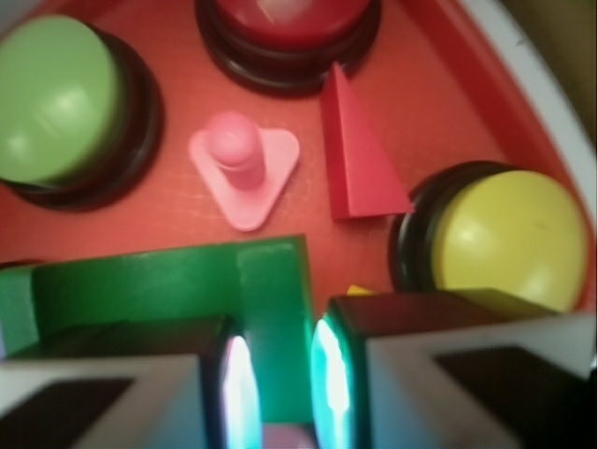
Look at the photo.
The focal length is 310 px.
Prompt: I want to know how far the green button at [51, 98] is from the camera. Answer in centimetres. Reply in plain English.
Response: The green button at [51, 98] has a depth from the camera of 10.9cm.

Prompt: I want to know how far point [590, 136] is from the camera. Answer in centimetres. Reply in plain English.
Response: Point [590, 136] has a depth from the camera of 16.3cm.

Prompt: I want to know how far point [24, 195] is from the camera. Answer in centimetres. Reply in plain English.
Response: Point [24, 195] has a depth from the camera of 12.9cm.

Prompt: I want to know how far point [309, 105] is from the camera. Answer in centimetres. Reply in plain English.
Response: Point [309, 105] has a depth from the camera of 14.6cm.

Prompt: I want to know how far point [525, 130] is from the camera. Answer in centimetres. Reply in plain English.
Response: Point [525, 130] has a depth from the camera of 14.1cm.

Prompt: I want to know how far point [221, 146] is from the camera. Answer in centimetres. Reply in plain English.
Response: Point [221, 146] has a depth from the camera of 8.7cm.

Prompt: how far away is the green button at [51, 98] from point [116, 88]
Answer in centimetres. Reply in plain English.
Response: distance from point [116, 88] to the green button at [51, 98] is roughly 2.4cm

